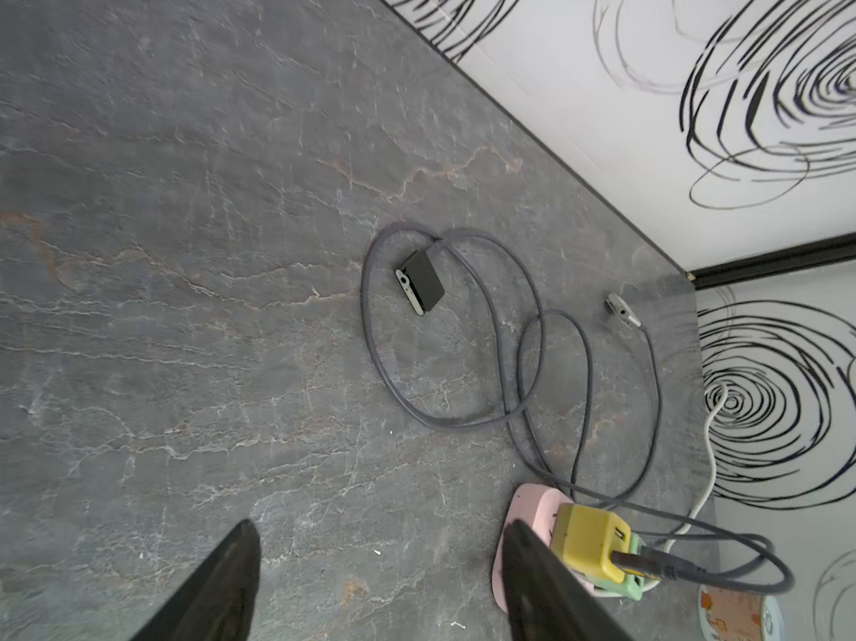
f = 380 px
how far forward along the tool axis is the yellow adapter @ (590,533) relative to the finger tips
0.119 m

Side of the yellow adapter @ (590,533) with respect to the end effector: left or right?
right

